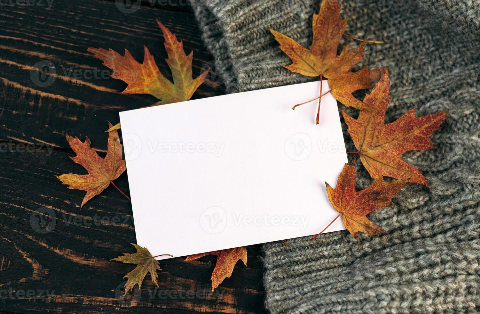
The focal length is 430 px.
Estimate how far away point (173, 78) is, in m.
0.298
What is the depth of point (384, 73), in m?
0.292
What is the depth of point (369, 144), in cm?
28.8
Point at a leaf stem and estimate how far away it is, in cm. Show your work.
Position in the image: (319, 99)
Opposite edges: (317, 123), (322, 75)
Size in pixels = √((322 − 317)² + (123 − 75)²) = 48 px
Actual size ≈ 3.3 cm
Distance = focal length × actual size ÷ size in pixels = 430 × 3.3 ÷ 48 = 29.6 cm
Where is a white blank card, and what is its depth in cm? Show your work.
Position in the image: (233, 169)
Opposite edges: (129, 188), (344, 146)
Size in pixels = √((344 − 129)² + (188 − 146)²) = 219 px
Actual size ≈ 14.9 cm
Distance = focal length × actual size ÷ size in pixels = 430 × 14.9 ÷ 219 = 29.3 cm
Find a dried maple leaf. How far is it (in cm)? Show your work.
Position in the image: (152, 73)
Opposite edges: (88, 50), (203, 80)
Size in pixels = √((203 − 88)² + (80 − 50)²) = 119 px
Actual size ≈ 8.2 cm
Distance = focal length × actual size ÷ size in pixels = 430 × 8.2 ÷ 119 = 29.6 cm
